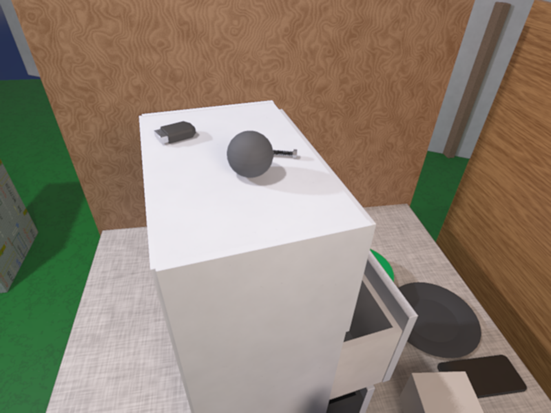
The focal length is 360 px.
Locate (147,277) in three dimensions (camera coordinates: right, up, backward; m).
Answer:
(-0.317, -0.177, -0.899)

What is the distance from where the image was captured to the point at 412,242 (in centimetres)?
101.8

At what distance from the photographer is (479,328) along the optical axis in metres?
0.788

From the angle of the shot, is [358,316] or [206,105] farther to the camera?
[206,105]

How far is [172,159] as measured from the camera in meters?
0.362

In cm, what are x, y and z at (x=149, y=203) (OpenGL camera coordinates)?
(-10.7, 0.3, -30.6)

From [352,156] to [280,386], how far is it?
72.4cm

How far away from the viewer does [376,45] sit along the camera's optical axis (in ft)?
2.733

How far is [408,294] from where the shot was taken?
861mm

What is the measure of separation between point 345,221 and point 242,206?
8.6cm

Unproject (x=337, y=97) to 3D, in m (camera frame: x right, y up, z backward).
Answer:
(0.152, 0.270, -0.896)

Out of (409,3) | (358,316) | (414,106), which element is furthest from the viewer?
(414,106)

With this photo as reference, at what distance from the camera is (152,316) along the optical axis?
2.665ft

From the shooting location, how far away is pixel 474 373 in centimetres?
71.5

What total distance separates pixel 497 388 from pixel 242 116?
2.291 feet

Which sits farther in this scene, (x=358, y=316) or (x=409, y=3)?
(x=409, y=3)

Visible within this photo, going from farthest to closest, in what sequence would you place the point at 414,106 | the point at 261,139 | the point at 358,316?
1. the point at 414,106
2. the point at 358,316
3. the point at 261,139

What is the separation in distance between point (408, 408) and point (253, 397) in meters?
0.382

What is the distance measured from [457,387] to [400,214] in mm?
584

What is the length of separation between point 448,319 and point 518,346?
13.35 inches

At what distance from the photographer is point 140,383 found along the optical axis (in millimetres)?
695

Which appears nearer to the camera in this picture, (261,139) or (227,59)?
(261,139)

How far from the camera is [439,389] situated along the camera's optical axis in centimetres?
60.6
